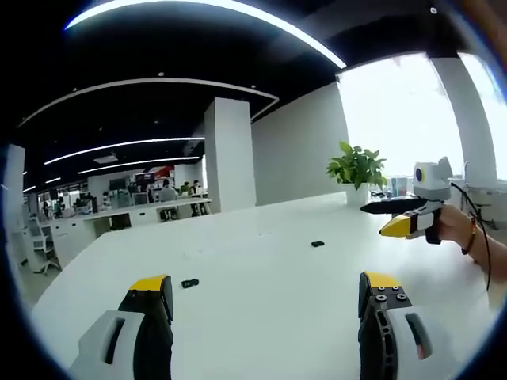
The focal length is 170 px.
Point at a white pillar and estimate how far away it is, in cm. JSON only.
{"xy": [227, 126], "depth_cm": 282.1}
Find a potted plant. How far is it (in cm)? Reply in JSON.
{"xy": [358, 168], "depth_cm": 76.9}
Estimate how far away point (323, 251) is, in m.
0.353
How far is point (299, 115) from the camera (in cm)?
278.5
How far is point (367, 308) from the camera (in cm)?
6.1
